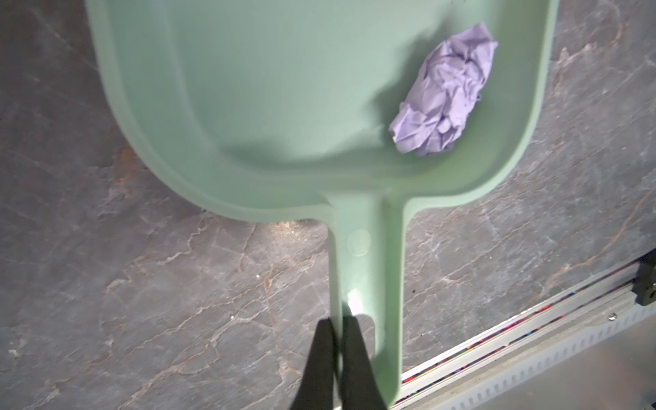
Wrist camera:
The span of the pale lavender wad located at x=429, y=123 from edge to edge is 2.6 centimetres.
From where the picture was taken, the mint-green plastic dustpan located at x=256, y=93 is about 9.1 centimetres away.
